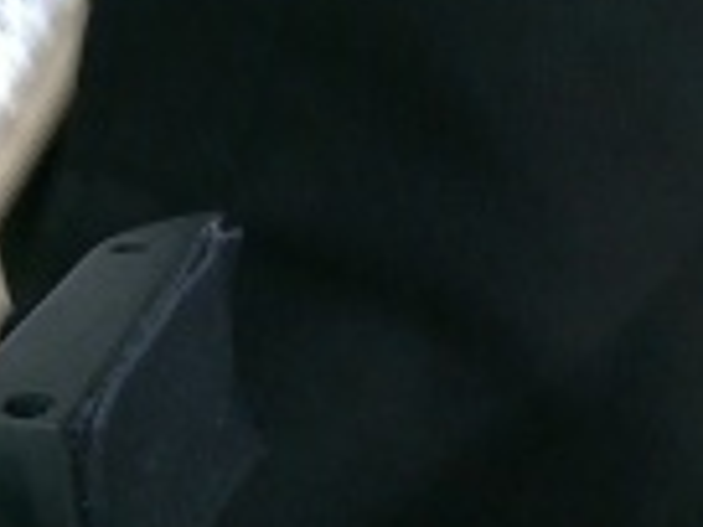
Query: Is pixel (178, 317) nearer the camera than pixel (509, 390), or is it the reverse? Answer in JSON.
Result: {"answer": "pixel (178, 317)"}
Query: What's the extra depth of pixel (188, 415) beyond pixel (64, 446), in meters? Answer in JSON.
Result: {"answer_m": 0.023}
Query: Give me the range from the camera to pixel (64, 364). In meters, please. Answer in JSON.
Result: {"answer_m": 0.083}
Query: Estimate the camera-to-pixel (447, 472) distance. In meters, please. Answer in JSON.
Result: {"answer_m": 0.184}
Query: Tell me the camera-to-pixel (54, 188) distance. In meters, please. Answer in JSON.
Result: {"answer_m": 0.190}
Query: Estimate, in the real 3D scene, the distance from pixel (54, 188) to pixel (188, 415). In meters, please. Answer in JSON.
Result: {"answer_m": 0.101}
